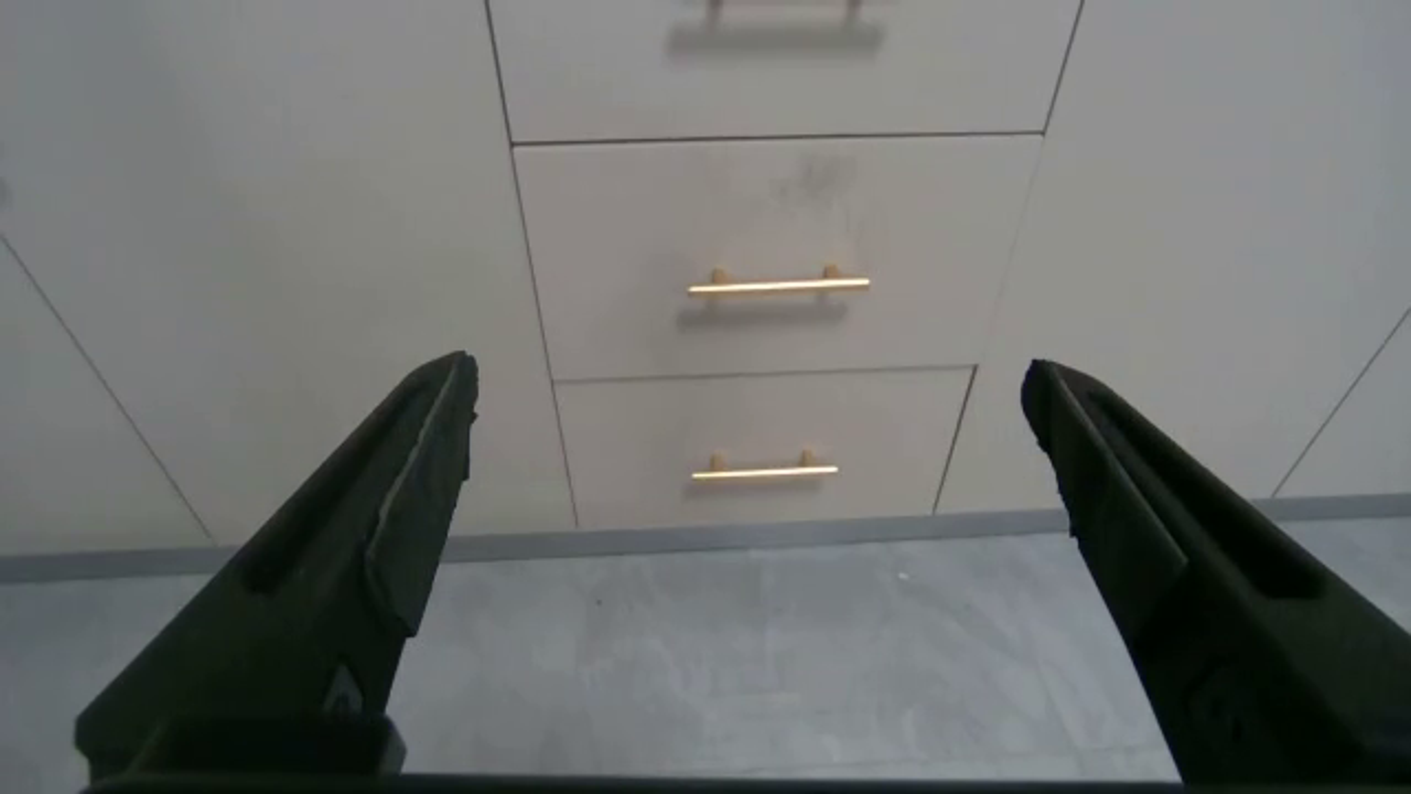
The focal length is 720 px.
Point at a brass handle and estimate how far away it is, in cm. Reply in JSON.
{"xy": [810, 470], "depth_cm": 84.0}
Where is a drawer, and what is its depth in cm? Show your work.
Position in the image: (625, 69)
Endpoints: (503, 70), (1059, 70)
Size in the image = 1059 - 503 = 556 px
Physical size ≈ 43.7 cm
Distance from the camera = focal length × physical size / size in the image = 720 × 43.7 / 556 = 56.6 cm
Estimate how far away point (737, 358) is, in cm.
73.2
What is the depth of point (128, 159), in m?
0.55
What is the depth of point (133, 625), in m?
0.83
